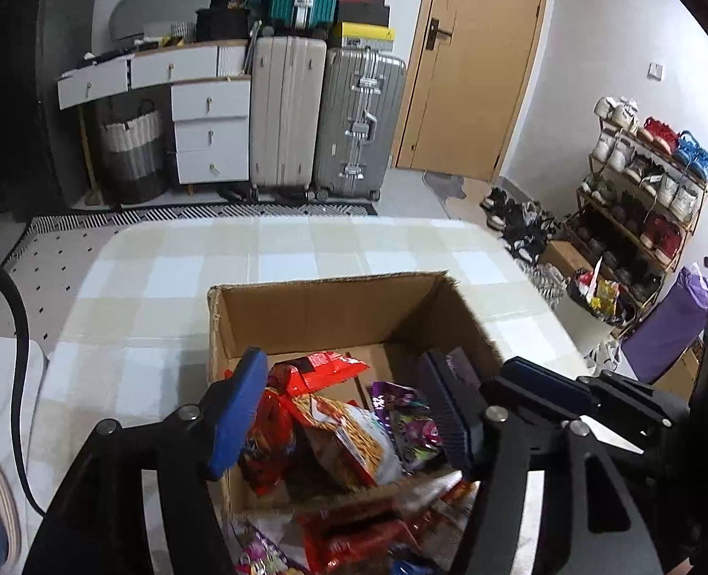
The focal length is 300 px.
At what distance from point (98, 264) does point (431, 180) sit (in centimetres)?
220.9

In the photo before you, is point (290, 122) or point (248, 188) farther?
point (248, 188)

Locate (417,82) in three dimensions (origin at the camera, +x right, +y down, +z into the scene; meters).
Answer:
(0.454, -1.401, 1.706)

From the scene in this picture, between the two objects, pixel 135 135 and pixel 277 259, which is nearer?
pixel 277 259

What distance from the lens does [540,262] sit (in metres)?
1.419

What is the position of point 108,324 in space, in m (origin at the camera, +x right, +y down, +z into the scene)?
(-0.289, 0.047, 0.269)

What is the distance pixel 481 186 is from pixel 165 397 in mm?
2633

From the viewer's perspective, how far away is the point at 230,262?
385 millimetres

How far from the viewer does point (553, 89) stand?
5.401 feet

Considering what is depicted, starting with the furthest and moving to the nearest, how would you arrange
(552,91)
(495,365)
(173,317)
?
(552,91), (173,317), (495,365)

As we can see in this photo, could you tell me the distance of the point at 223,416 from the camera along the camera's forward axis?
0.077 metres

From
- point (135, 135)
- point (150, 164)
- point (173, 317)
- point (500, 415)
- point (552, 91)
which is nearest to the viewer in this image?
point (500, 415)

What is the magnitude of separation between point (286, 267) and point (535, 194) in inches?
96.62

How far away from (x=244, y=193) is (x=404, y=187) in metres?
1.046

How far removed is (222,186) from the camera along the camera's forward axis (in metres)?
1.411

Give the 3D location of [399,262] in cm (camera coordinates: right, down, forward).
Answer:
(6.8, -3.8, 45.0)

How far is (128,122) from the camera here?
948 mm

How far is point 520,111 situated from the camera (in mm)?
1998

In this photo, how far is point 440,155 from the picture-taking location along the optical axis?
217.8 cm

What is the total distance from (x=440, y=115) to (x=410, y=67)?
1.468 feet

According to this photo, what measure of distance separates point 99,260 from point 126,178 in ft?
4.034

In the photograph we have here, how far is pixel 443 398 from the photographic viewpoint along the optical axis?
9.1 cm

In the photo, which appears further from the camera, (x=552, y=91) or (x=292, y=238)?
(x=552, y=91)
